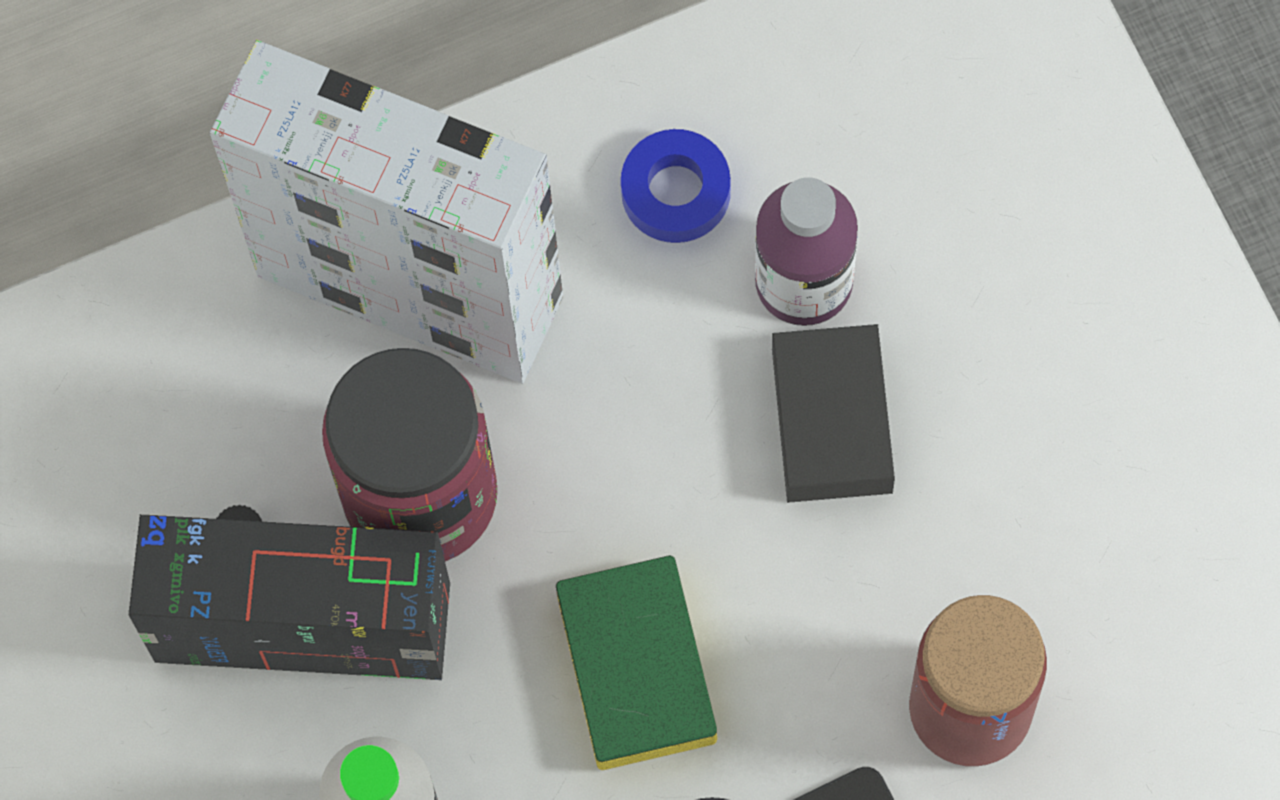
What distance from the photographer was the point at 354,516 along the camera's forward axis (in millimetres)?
2161

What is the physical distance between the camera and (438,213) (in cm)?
204.4

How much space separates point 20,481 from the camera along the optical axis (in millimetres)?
2236

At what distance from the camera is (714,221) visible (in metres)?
2.266

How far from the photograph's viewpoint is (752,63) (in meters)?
2.308

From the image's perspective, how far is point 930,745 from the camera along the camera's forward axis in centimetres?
215.9

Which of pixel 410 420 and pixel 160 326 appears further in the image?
pixel 160 326

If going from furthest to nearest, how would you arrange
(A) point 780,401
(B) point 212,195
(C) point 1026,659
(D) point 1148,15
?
(D) point 1148,15 > (B) point 212,195 > (A) point 780,401 > (C) point 1026,659

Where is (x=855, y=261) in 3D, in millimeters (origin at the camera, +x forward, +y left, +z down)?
(2268, -125, -80)

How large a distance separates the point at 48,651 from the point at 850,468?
463 mm

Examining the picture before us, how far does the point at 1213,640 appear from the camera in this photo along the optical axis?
2.192 meters

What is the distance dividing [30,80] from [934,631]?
26.31 inches

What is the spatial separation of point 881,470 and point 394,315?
0.955 ft

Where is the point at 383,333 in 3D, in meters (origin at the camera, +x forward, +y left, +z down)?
(2.260, 0.148, -0.038)

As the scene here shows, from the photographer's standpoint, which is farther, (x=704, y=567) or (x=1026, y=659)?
(x=704, y=567)

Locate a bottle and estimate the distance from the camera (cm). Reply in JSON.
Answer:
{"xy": [805, 252], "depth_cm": 216.5}

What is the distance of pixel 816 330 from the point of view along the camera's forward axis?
2.222 m

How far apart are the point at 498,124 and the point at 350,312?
145 mm
